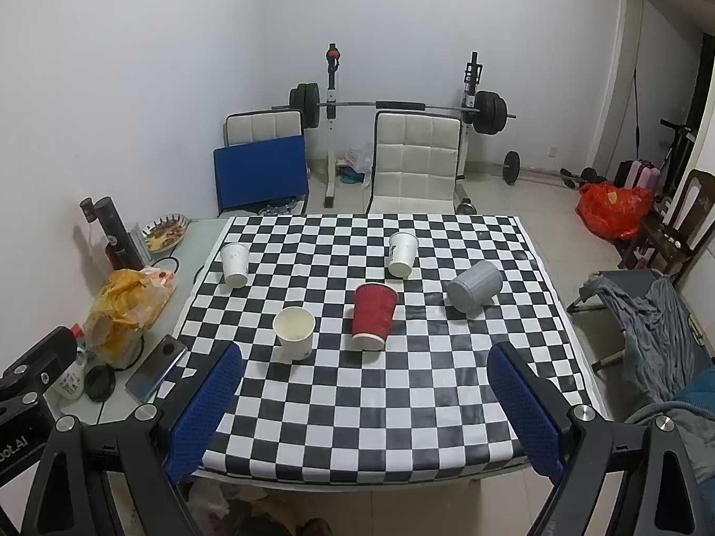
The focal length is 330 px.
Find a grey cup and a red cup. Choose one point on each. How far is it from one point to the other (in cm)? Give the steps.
Grey cup: at (481, 282), depth ≈ 66.8 cm
Red cup: at (376, 301), depth ≈ 62.5 cm
Gap across the image ≈ 23.2 cm
Depth gap = 66.8 − 62.5 = 4.3 cm
Straight-line distance = √(gap across the image² + depth gap²) = √(23.2² + 4.3²) = 23.6 cm
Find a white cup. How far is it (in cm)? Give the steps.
Location: (402, 245)
Edges: (397, 277), (406, 232)
Apparent size = √((406 − 397)² + (277 − 232)²) = 46 px
Actual size ≈ 11.4 cm
Depth = focal length × actual size / apparent size = 330 × 11.4 / 46 = 81.8 cm
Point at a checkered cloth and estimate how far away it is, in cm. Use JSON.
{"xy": [414, 411], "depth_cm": 53.0}
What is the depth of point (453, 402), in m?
0.539
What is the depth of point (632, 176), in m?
2.201
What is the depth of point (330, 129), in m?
2.266
